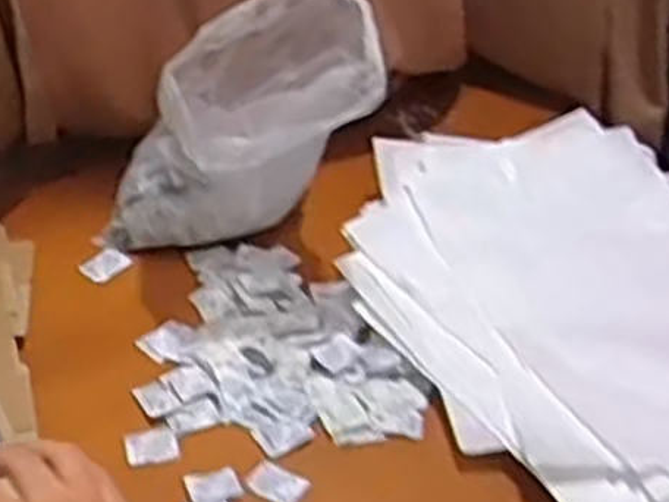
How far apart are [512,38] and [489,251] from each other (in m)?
0.31

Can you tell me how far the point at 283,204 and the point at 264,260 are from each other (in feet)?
0.22

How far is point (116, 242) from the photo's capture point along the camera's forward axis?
3.220 feet

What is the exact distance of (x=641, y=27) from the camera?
1.14 m

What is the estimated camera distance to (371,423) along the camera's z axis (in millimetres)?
848

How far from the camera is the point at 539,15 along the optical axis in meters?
1.15

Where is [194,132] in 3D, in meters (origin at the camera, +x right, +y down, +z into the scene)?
(-0.109, -0.090, 0.825)

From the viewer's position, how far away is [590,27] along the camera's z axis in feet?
3.75

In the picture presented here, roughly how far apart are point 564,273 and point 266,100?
29.1 cm

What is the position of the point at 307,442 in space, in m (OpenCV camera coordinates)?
(-0.023, 0.148, 0.830)

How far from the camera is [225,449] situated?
814mm

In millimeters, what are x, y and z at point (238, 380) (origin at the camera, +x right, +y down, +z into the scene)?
(-78, 104, 855)

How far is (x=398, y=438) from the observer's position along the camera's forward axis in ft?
2.75

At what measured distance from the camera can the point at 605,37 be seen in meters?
1.15

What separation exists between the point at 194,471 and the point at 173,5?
1.407 feet

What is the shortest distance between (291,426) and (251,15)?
0.32 m

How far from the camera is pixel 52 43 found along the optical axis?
971 mm

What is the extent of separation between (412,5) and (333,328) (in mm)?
319
